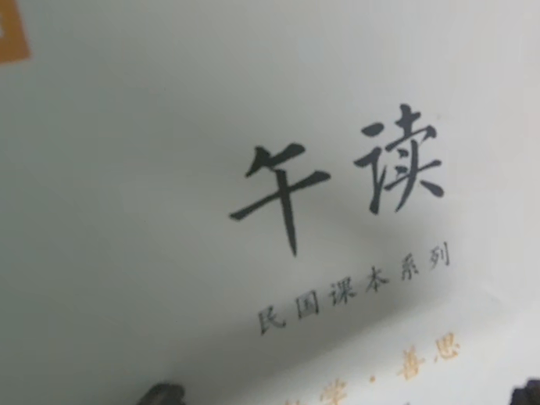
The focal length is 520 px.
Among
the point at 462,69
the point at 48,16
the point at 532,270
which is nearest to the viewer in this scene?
the point at 48,16

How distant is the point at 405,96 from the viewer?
0.102 meters

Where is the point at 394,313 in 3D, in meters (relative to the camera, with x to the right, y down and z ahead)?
(0.028, 0.022, 0.117)

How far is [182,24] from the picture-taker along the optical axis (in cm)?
8.8

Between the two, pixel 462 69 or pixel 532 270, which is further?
pixel 532 270

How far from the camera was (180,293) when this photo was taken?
102 millimetres

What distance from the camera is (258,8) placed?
9.0 cm

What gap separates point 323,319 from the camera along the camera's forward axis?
112 mm

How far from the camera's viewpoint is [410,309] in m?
0.118

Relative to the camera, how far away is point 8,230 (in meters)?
0.092

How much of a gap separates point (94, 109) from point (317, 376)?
67 mm

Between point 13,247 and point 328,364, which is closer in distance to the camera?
point 13,247

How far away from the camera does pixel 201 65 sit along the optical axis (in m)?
0.091

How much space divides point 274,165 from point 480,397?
0.078 metres

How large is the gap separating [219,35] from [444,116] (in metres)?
0.050

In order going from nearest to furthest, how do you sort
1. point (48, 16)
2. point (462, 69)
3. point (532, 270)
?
point (48, 16), point (462, 69), point (532, 270)

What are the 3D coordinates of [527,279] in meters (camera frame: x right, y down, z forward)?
(0.063, 0.017, 0.125)

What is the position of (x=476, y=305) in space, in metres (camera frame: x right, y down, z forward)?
(0.049, 0.022, 0.123)

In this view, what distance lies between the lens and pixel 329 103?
99 millimetres

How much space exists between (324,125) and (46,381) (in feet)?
0.205

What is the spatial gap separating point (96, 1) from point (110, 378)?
61mm
